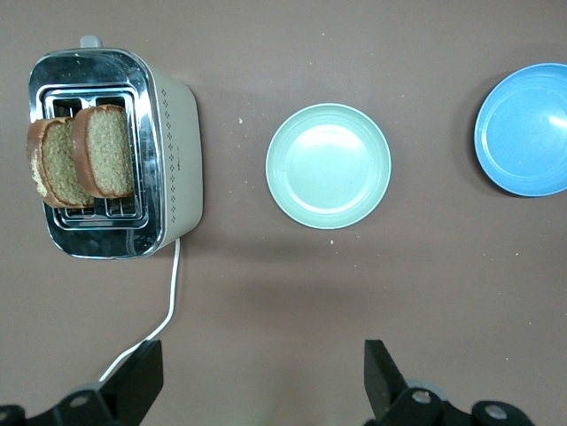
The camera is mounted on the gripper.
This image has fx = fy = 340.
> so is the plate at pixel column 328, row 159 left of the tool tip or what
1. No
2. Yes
1. No
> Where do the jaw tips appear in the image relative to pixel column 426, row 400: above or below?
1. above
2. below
1. above
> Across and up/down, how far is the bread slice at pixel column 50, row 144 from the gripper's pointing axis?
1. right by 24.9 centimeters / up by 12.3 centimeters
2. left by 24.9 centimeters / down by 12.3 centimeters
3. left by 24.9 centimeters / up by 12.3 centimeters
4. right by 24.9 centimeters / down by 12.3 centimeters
3. left by 24.9 centimeters / up by 12.3 centimeters
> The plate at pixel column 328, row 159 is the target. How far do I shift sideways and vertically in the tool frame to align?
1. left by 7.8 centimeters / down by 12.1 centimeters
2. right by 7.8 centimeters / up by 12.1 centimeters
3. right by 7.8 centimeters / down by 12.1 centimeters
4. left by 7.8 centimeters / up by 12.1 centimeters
2. right by 7.8 centimeters / up by 12.1 centimeters
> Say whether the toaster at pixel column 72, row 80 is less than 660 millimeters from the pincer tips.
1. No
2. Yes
2. Yes
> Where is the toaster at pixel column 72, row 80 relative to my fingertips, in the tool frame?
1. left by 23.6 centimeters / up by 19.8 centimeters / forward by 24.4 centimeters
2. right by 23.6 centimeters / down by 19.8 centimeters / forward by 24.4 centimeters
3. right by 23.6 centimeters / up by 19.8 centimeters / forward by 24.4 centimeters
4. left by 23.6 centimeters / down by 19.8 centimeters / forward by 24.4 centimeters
1. left by 23.6 centimeters / up by 19.8 centimeters / forward by 24.4 centimeters
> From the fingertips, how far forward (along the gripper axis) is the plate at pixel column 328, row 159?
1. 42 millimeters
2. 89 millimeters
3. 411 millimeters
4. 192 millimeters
3. 411 millimeters
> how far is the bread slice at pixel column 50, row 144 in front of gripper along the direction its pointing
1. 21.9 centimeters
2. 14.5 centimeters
1. 21.9 centimeters
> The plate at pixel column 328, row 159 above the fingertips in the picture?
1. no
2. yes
2. yes
